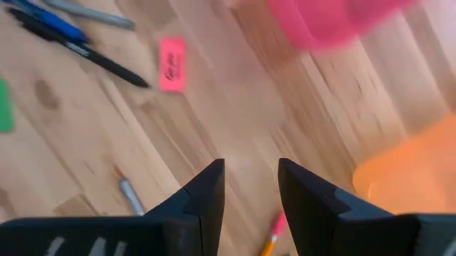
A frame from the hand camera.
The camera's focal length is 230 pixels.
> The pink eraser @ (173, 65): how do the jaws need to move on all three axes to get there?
I'd say 2.6 in left, 1.4 in up and 5.1 in forward.
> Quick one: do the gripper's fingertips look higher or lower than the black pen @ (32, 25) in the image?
The gripper's fingertips are lower in the image.
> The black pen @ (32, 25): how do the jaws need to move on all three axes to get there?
I'd say 7.8 in left, 2.8 in up and 5.4 in forward.
